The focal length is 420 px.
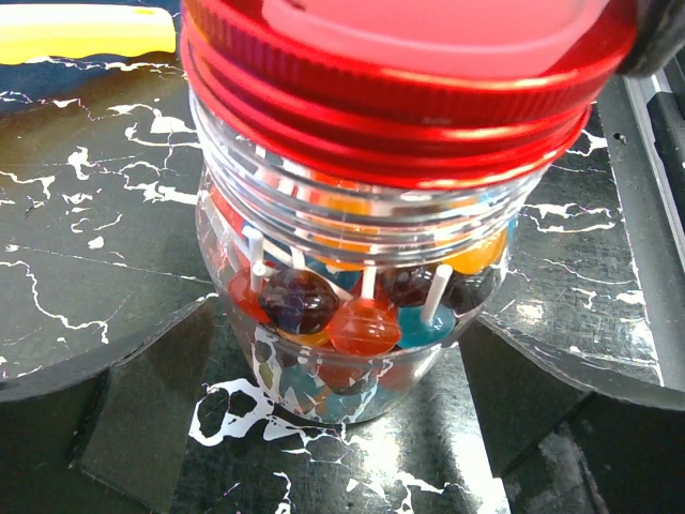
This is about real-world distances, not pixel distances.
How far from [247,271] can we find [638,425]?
71mm

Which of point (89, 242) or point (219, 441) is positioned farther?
point (89, 242)

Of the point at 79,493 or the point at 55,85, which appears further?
the point at 55,85

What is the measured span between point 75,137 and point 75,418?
0.199 meters

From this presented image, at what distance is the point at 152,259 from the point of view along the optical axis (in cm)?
18.8

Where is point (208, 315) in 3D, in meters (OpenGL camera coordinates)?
(-0.047, -0.019, -0.143)

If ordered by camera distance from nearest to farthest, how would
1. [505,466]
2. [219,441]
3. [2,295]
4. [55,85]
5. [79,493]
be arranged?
1. [79,493]
2. [505,466]
3. [219,441]
4. [2,295]
5. [55,85]

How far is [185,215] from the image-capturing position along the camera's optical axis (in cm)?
20.1

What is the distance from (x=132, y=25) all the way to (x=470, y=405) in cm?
26.6

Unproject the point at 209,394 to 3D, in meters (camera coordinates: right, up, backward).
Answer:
(-0.052, -0.052, -0.160)

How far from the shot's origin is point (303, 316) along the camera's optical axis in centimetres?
8.3

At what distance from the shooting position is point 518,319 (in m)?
0.186

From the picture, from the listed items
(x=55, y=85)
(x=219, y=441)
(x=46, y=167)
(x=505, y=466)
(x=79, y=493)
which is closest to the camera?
(x=79, y=493)

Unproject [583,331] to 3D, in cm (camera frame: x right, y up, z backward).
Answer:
(10.8, -3.2, -18.6)

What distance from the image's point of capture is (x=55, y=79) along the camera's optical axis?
24.4 centimetres

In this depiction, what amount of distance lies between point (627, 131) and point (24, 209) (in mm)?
347

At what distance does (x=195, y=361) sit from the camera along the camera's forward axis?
0.130 m

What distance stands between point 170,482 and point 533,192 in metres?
0.211

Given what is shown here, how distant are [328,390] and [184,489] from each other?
0.075 m

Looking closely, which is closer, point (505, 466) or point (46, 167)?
point (505, 466)

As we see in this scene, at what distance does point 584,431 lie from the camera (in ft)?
0.249

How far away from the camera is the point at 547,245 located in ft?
0.683

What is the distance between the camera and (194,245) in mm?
193
